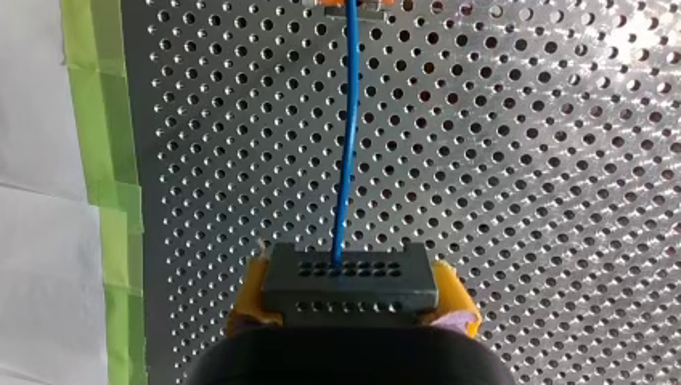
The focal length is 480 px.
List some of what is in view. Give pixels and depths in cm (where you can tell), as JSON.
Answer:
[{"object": "table", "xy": [521, 199], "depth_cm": 37.5}, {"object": "dark connector", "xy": [349, 271]}, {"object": "blue cable", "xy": [346, 161]}]

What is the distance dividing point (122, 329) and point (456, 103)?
1.266 feet

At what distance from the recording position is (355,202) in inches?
15.62

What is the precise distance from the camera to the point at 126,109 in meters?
0.40

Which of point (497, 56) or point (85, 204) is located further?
point (85, 204)

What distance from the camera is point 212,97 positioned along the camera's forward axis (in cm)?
38.1

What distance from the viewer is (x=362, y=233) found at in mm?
408

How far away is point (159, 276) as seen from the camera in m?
0.45

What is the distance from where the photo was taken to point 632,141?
0.35 meters

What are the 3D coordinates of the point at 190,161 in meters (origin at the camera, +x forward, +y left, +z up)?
(0.405, 0.127, 0.038)

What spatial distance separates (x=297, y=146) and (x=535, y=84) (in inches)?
7.15

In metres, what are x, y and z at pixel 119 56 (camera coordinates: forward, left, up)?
(0.381, 0.175, 0.117)

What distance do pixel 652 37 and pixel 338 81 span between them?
21.4 cm

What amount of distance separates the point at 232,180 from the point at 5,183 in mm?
218

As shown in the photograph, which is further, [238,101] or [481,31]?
[238,101]

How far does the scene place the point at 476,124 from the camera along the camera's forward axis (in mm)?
362

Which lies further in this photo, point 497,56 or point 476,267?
point 476,267

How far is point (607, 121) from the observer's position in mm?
345
